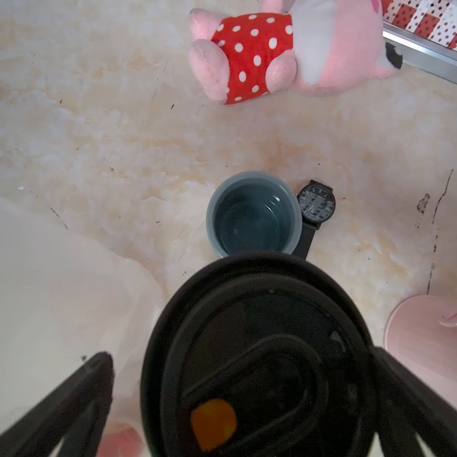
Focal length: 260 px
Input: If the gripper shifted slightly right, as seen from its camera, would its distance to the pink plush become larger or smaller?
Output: smaller
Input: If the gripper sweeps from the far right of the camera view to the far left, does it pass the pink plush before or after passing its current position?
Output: before
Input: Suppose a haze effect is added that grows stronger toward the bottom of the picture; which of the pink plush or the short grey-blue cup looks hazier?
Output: the short grey-blue cup
